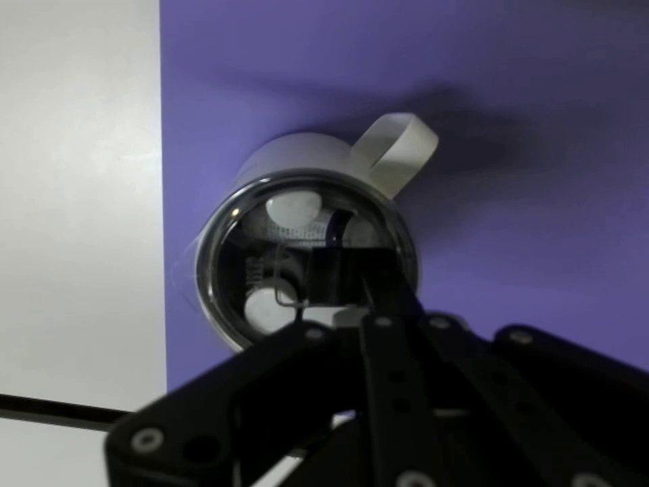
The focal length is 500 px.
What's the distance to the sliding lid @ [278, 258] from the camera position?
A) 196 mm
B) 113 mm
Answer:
A)
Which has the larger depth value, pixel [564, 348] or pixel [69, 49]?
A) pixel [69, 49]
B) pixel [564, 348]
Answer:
A)
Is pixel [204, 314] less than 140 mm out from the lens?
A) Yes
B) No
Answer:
B)
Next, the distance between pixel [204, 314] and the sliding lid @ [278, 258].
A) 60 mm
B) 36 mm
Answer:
B)
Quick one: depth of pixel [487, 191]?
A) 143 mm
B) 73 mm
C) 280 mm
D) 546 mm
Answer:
C)
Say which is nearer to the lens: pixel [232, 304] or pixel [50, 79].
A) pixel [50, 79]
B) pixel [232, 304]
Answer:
B)
